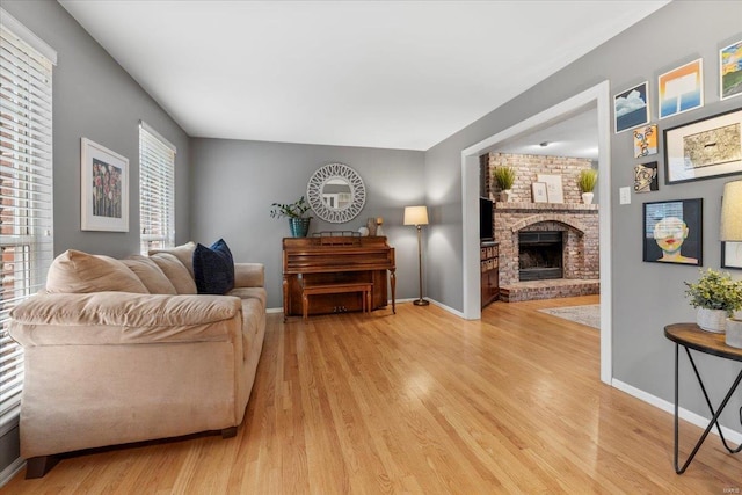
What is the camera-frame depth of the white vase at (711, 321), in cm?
145.9
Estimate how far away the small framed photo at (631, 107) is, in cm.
206.8
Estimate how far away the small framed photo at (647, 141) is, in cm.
199.7
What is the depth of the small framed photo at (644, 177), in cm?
200.0
